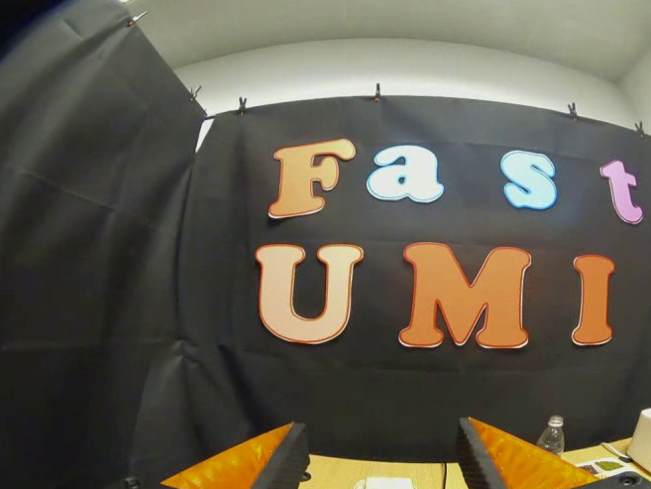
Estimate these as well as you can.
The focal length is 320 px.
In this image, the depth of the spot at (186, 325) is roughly 95.8 centimetres.
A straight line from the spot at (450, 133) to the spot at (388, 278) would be 65.7 centimetres long.
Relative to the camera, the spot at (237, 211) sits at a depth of 114.9 centimetres.
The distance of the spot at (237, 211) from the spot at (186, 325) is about 49.1 centimetres.
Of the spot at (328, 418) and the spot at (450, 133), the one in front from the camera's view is the spot at (328, 418).
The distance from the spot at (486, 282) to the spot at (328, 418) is 65.3 centimetres.
